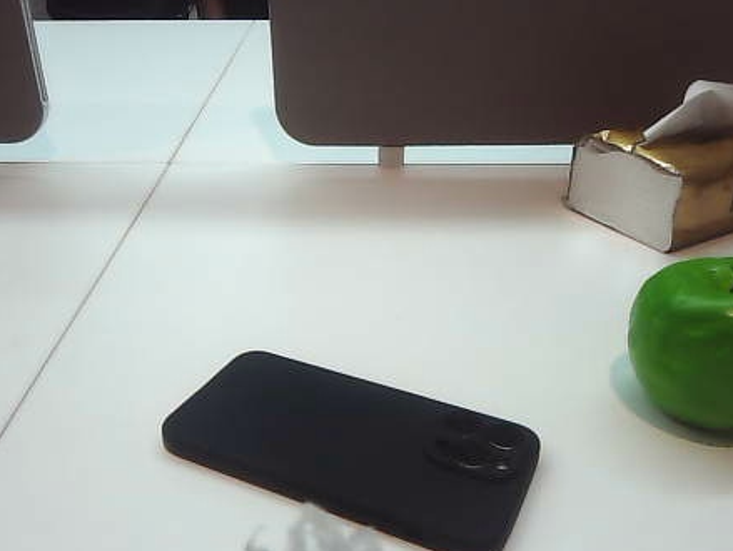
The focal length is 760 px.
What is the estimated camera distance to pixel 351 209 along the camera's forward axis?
59.8 cm

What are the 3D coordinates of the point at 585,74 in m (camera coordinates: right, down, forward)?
(0.181, -0.167, 0.638)

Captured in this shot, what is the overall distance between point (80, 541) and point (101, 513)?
1.5cm

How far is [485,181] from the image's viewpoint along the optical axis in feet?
2.13

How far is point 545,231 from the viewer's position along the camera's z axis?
0.56 meters

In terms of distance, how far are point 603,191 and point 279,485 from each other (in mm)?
355

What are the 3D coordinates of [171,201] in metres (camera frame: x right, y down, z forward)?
(-0.158, -0.060, 0.612)

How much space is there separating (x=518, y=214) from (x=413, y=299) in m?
0.16

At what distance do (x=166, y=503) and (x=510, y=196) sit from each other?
15.75 inches

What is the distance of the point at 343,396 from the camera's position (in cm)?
36.7

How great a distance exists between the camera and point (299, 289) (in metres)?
0.48

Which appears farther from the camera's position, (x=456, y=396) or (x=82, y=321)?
(x=82, y=321)

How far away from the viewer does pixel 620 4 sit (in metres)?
0.61

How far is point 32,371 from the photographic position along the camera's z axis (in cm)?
40.4

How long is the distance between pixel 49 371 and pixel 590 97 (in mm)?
478

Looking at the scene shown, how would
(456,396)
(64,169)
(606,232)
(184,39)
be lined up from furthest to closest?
(184,39) → (64,169) → (606,232) → (456,396)

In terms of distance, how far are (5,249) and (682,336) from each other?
44.2 cm

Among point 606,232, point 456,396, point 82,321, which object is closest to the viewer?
point 456,396

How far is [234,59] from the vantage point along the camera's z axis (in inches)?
42.01

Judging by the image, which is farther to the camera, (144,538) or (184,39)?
(184,39)

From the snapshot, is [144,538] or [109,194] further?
[109,194]

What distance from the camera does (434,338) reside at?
43.3cm

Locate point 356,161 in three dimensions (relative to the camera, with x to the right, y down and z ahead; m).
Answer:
(-0.009, -0.105, 0.697)
